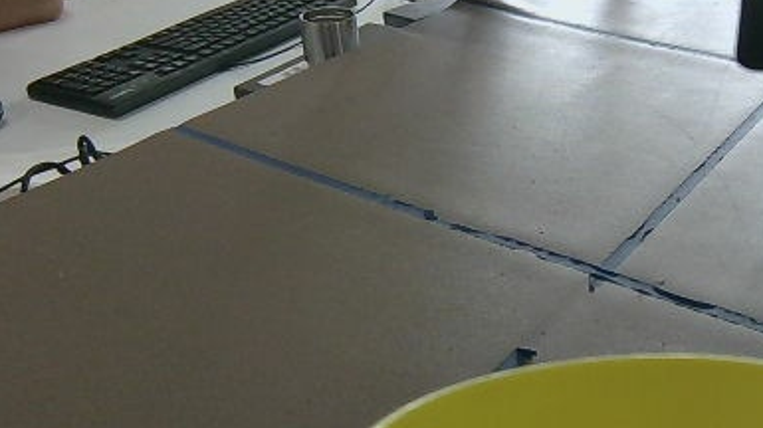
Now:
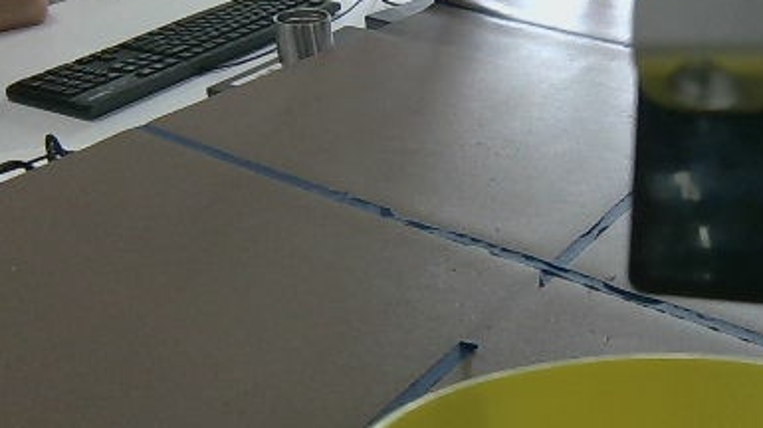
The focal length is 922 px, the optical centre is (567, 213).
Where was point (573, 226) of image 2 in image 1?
[618, 229]
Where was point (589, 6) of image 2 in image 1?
[612, 4]
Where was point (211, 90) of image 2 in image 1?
[238, 89]
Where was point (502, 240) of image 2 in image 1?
[548, 244]
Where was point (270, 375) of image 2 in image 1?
[329, 383]
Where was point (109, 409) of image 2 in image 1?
[171, 418]
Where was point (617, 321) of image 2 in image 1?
[669, 327]
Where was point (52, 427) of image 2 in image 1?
out of view
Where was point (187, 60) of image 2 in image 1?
[207, 57]
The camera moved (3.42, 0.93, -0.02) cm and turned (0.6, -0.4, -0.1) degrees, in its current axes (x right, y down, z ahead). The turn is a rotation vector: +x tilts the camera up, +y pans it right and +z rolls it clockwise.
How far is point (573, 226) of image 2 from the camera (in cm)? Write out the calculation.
In image 1: (618, 229)
Lens distortion: small
With the camera's turn undone = (618, 229) rotated by (-0.6, 0.4, 0.1) degrees = (624, 239)
Disparity in x = 624 - 573 = 51 px
Pixels from centre = 624 - 567 = 57 px
Depth = (focal length · move right - pixels from centre · move ahead) / disparity = (922 · 3.42 - 57 · (-0.02)) / 51 = (3153.24 - (-1.14)) / 51 = 3154.38 / 51 = 61.9 cm
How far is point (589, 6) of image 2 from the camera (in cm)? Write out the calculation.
In image 1: (612, 4)
Lens distortion: small
With the camera's turn undone = (612, 4) rotated by (-0.6, 0.4, 0.1) degrees = (619, 14)
Disparity in x = 619 - 589 = 30 px
Pixels from centre = 619 - 567 = 52 px
Depth = (focal length · move right - pixels from centre · move ahead) / disparity = (922 · 3.42 - 52 · (-0.02)) / 30 = (3153.24 - (-1.04)) / 30 = 3154.28 / 30 = 105.1 cm
